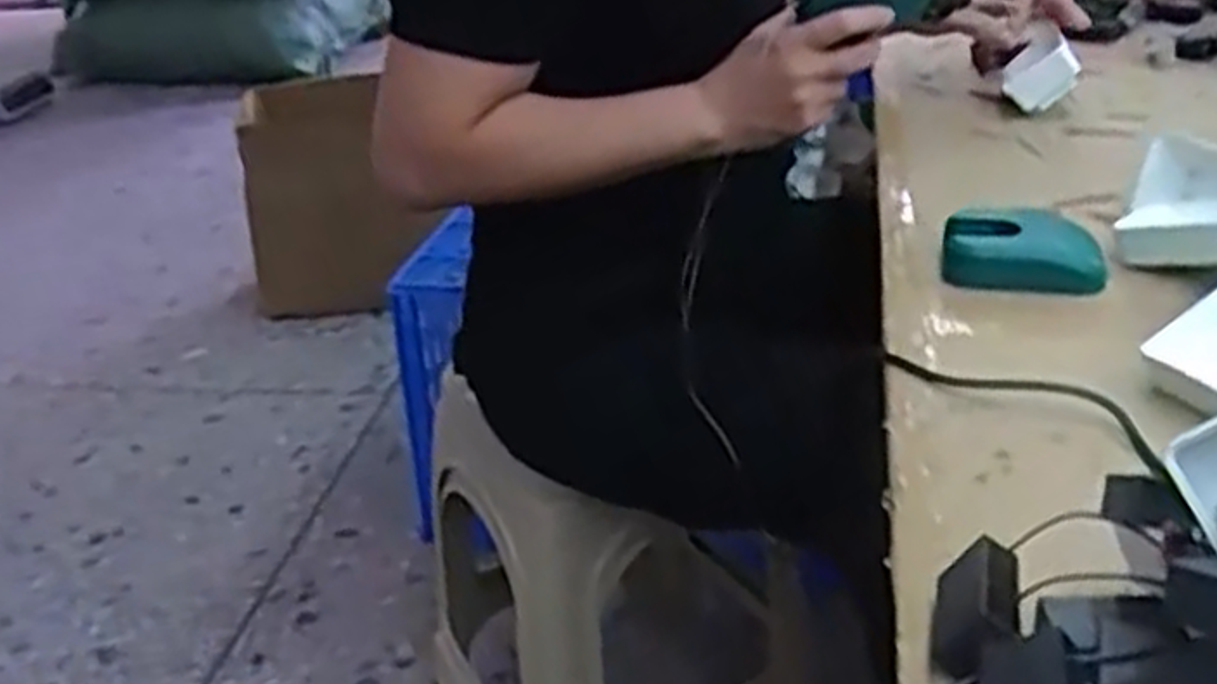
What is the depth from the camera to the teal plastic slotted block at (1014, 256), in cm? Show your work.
Edges: (941, 246), (1104, 256)
Actual size across the view ≈ 9.7 cm
Apparent size = √((1104 − 941)² + (256 − 246)²) = 163 px
Focal length ≈ 1290 px
Distance from the camera = focal length × actual size ÷ apparent size = 1290 × 9.7 ÷ 163 = 76.8 cm
